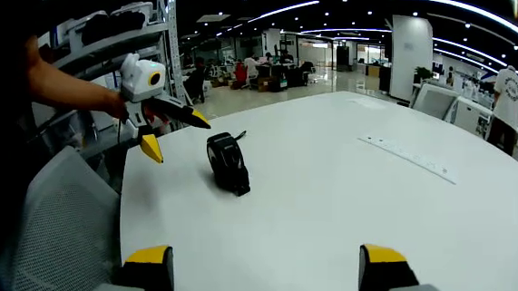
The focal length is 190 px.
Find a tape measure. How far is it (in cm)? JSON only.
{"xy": [227, 161], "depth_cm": 30.3}
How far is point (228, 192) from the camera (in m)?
0.319
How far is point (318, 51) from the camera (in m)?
5.019
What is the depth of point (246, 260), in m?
0.207
